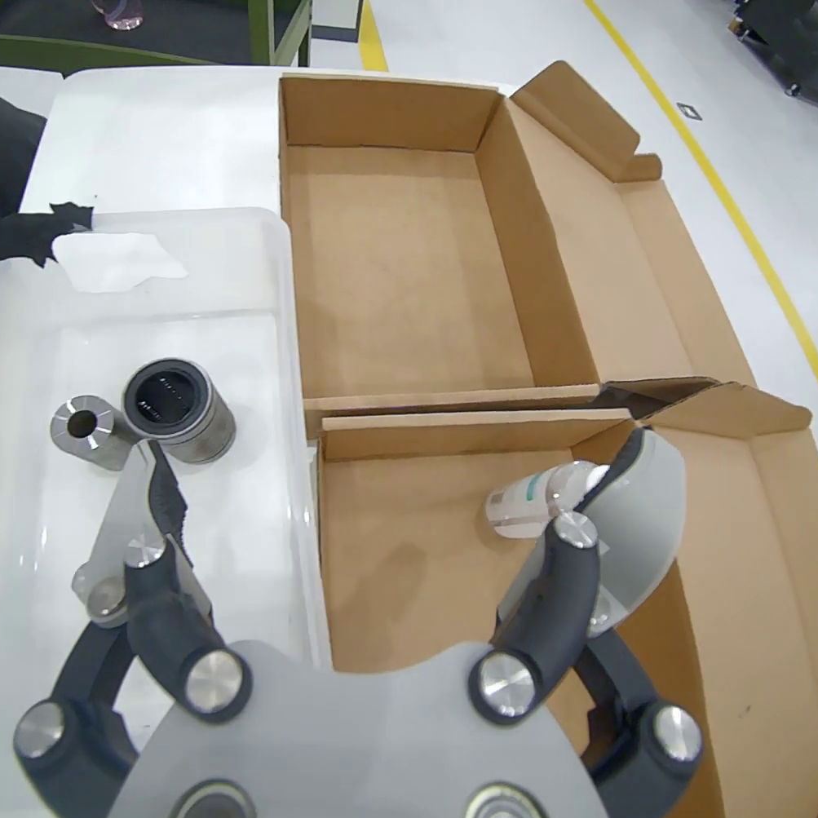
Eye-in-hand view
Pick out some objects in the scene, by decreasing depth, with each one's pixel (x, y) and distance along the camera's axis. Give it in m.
1. brown cardboard box: [452, 244]; 0.375 m
2. metal cylinder: [174, 403]; 0.260 m
3. metal cylinder: [86, 427]; 0.243 m
4. clear plastic bottle: [522, 509]; 0.236 m

